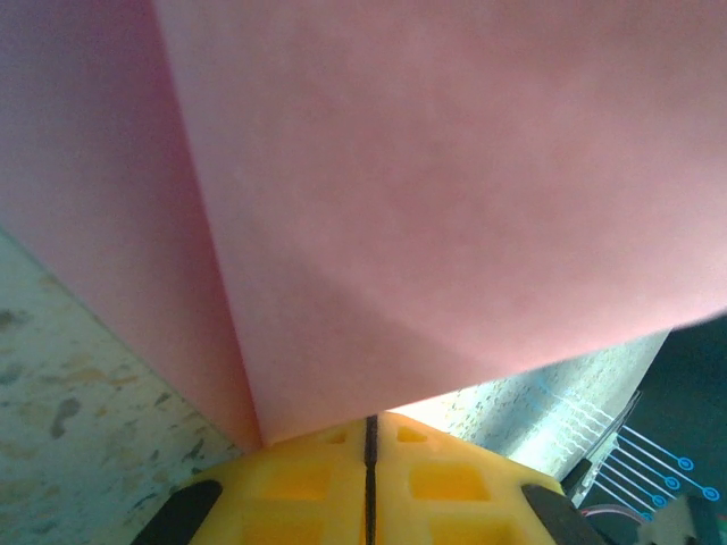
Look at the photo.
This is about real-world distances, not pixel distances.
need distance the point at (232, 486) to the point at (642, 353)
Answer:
That's roughly 48.3 cm.
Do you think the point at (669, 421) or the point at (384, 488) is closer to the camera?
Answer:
Closer: the point at (384, 488)
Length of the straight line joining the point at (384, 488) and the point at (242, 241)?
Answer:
Best guess: 4.0 cm.
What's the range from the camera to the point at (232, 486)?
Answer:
I'd say 6.3 cm.
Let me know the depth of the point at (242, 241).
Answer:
The depth is 5.9 cm.
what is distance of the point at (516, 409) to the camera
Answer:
Roughly 18.3 cm.
